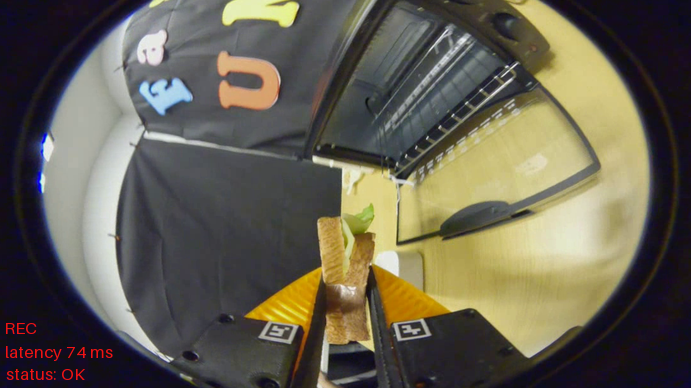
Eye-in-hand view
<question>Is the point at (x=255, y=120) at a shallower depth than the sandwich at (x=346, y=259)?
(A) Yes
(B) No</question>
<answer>B</answer>
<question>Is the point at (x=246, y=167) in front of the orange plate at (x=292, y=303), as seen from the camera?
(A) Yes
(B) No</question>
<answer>B</answer>
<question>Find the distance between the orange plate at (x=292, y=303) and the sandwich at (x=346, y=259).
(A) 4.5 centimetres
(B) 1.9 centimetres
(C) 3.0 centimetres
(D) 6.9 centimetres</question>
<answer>A</answer>
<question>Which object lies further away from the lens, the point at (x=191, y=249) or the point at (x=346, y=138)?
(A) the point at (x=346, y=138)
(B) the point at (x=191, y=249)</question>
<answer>B</answer>
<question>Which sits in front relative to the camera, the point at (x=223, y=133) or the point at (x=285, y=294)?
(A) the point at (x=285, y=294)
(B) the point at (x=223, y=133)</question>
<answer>A</answer>
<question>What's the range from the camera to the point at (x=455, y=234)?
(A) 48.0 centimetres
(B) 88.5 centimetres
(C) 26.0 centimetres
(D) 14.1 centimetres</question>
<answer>C</answer>
